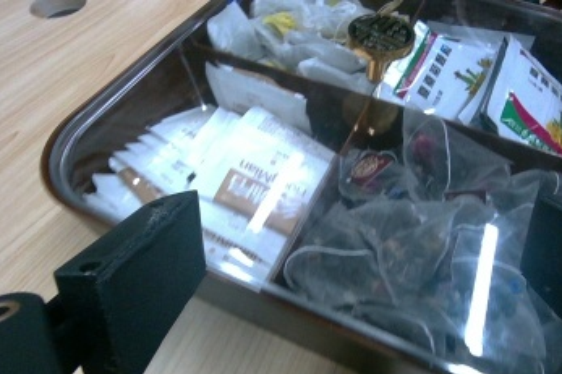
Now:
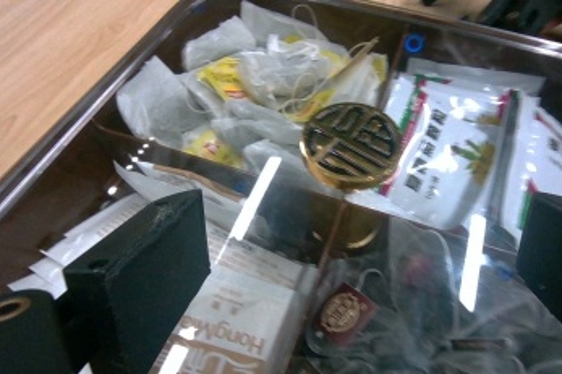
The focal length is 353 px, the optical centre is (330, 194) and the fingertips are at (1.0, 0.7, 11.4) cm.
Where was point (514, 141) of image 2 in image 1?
[502, 66]
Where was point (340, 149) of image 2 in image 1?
[373, 36]
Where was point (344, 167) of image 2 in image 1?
[376, 45]
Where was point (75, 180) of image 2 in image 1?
[165, 90]
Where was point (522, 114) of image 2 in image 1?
[509, 49]
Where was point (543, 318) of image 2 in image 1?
[513, 177]
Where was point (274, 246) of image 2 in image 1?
[315, 136]
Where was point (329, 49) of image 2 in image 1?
[363, 11]
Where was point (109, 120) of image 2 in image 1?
[201, 39]
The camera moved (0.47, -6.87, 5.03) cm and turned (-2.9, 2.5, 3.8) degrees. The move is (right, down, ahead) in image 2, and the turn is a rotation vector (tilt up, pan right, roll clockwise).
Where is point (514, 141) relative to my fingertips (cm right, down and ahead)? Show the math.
In image 1: (502, 66)
Lens distortion: small
With the camera's turn undone = (502, 66) rotated by (2.9, -2.5, -3.8) degrees = (477, 37)
Disparity in y = 37 − 141 = -104 px
Pixels from centre = 37 − 194 = -157 px
Depth = (focal length × move down − pixels from centre × move ahead) ÷ disparity = (353 × (-6.87) − (-157) × 5.03) ÷ (-104) = (-2425.11 − (-789.71)) ÷ (-104) = -1635.4 ÷ (-104) = 15.7 cm
Right of the camera = (x − centre x) × depth ÷ focal length = (514 − 330) × 15.7 ÷ 353 = 8.2 cm
Down from the camera = (y − centre y) × depth ÷ focal length = (141 − 194) × 15.7 ÷ 353 = -2.4 cm
From the fingertips = (right, down, depth) − fingertips = (8.2, -2.4, 15.7) − (1.0, 0.7, 11.4) = (7.2, -3.1, 4.3) cm
Between the fingers? no
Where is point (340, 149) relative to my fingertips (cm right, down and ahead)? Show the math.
In image 1: (373, 36)
Lens distortion: small
With the camera's turn undone = (373, 36) rotated by (2.9, -2.5, -3.8) degrees = (347, 13)
Disparity in y = 13 − 149 = -136 px
Pixels from centre = 13 − 194 = -181 px
Depth = (focal length × move down − pixels from centre × move ahead) ÷ disparity = (353 × (-6.87) − (-181) × 5.03) ÷ (-136) = (-2425.11 − (-910.43)) ÷ (-136) = -1514.68 ÷ (-136) = 11.1 cm
Right of the camera = (x − centre x) × depth ÷ focal length = (340 − 330) × 11.1 ÷ 353 = 0.3 cm
Down from the camera = (y − centre y) × depth ÷ focal length = (149 − 194) × 11.1 ÷ 353 = -1.4 cm
From the fingertips = (right, down, depth) − fingertips = (0.3, -1.4, 11.1) − (1.0, 0.7, 11.4) = (-0.7, -2.1, -0.3) cm
Between the fingers? no
